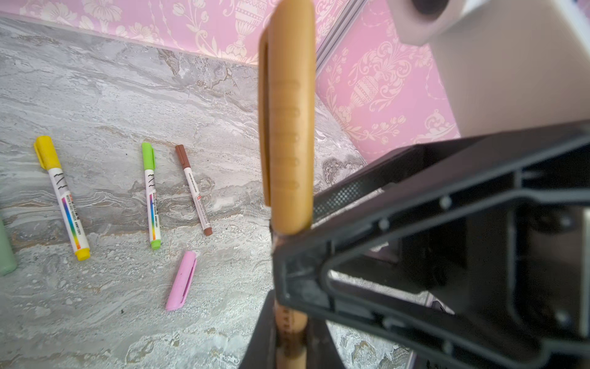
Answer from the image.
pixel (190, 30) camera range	46 cm
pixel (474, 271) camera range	6 cm
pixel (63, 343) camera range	17 cm
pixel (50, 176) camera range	22 cm
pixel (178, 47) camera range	47 cm
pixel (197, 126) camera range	37 cm
